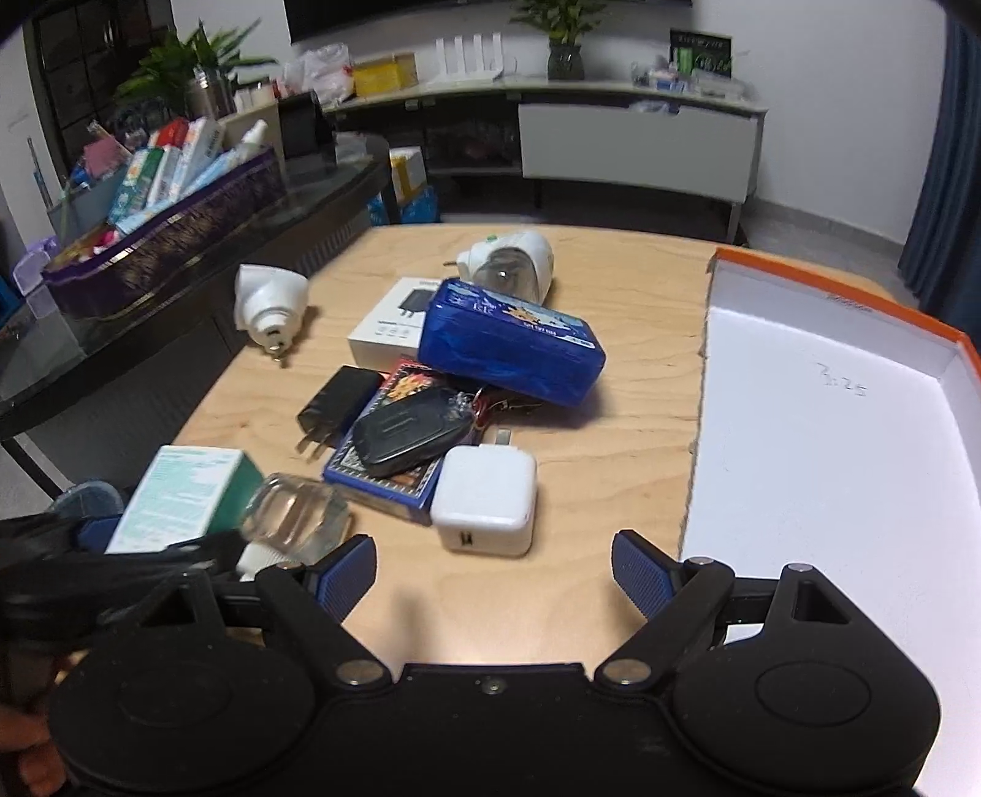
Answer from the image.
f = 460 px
**Question:** If the white USB charger is tapped gently on its right side as the camera sees it, so it shifts a bit, are the orange-rimmed box lid and the white USB charger closer together or further apart afterwards? Answer in JSON.
**Answer:** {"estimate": "further apart"}

**Question:** To keep a tool well away from the white USB charger, on which side of the orange-rimmed box lid should it wait, left or right in the image? Answer in JSON.
**Answer:** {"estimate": "right"}

